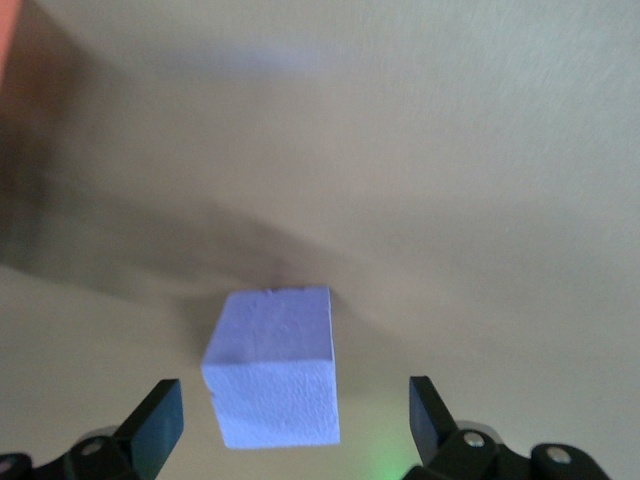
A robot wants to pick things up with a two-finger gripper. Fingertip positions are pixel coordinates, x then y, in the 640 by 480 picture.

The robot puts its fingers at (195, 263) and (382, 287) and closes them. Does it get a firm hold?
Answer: No

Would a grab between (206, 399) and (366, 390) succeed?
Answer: Yes

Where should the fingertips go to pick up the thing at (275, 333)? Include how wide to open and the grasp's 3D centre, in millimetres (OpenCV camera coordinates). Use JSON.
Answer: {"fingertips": [[195, 351], [360, 369]], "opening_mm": 87, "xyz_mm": [-23, 62, 203]}

